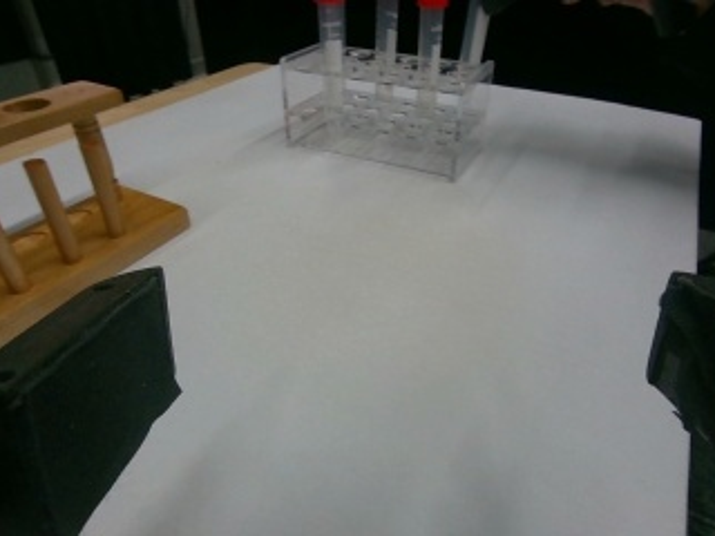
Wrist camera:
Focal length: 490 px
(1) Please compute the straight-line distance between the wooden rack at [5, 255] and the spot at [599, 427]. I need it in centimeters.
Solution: About 27.9 centimeters
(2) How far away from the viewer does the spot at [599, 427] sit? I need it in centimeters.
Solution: About 19.6 centimeters
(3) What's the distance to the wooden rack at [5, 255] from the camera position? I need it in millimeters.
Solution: About 232 millimeters
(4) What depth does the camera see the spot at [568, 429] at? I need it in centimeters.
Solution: About 19.6 centimeters
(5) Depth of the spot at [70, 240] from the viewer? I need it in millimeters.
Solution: About 258 millimeters
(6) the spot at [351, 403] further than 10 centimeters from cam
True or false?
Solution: True
